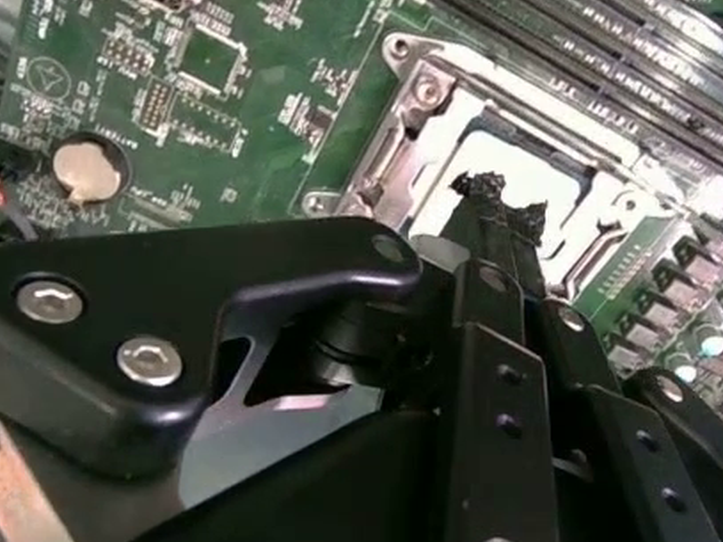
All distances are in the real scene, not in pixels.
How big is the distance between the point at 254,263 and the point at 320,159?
125mm

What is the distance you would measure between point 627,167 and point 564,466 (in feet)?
0.455

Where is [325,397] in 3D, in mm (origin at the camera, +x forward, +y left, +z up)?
(109, 5, -19)

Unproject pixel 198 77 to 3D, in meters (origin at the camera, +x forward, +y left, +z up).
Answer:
(0.208, 0.046, 0.055)

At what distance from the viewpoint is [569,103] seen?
19.6 centimetres

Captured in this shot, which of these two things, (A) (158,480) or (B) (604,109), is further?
(B) (604,109)

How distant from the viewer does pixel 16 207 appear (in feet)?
0.739

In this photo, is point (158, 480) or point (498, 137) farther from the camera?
point (498, 137)

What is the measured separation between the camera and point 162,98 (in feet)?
0.699

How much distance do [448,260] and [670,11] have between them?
0.337ft

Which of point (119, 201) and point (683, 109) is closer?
point (683, 109)

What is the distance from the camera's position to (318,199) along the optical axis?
225 mm

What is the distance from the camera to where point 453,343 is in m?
0.097

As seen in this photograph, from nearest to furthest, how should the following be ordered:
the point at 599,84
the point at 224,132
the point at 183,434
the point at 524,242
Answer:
the point at 183,434
the point at 524,242
the point at 599,84
the point at 224,132

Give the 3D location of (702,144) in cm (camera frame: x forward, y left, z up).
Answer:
(19.5, -9.8, 3.7)

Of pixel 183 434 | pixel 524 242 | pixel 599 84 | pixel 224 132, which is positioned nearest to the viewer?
pixel 183 434

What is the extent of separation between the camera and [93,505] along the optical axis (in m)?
0.070

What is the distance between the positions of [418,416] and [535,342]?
0.036 meters

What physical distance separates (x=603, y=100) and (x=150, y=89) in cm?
13.0

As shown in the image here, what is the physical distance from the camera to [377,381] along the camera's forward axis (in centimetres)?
11.2

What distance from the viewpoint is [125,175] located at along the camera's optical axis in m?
0.225

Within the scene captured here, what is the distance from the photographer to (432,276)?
121mm

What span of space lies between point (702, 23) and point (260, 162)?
0.131 m
